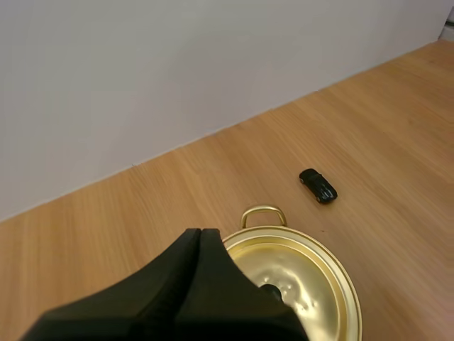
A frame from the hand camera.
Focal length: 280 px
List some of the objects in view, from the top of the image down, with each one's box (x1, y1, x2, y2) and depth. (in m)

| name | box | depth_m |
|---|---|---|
| black toy car | [299, 168, 338, 203] | 0.403 |
| gold pot lid | [223, 205, 362, 341] | 0.285 |

